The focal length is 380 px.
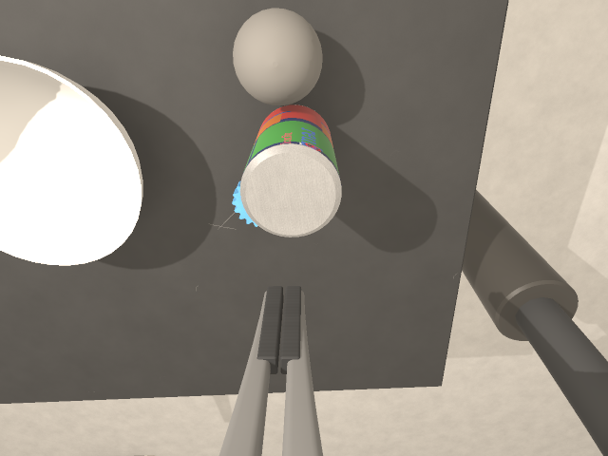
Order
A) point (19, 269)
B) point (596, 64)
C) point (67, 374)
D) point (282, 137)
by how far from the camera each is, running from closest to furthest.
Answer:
point (282, 137)
point (19, 269)
point (67, 374)
point (596, 64)

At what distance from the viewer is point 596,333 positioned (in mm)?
1358

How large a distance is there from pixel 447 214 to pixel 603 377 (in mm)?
188

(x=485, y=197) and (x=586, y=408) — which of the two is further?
(x=485, y=197)

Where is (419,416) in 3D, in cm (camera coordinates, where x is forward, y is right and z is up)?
(158.7, 47.9, -78.3)

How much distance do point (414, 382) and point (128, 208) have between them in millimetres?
416

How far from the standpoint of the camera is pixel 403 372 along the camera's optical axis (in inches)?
19.83

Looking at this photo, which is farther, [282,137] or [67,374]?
[67,374]

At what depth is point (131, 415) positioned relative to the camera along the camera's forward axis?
62.34 inches

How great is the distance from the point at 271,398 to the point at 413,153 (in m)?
1.41

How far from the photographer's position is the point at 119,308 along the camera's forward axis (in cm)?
44.9

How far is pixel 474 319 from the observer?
4.348 ft

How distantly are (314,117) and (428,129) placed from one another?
0.11 meters

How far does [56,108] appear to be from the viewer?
1.090 feet

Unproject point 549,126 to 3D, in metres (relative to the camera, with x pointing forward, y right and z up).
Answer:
(0.998, 0.641, 0.264)

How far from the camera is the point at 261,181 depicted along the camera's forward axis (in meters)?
0.24

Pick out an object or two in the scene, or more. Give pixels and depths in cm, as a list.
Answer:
- bowl (62, 169): 36.0 cm
- ball (277, 56): 25.5 cm
- can (292, 174): 23.7 cm

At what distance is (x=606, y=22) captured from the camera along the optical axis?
88.0cm
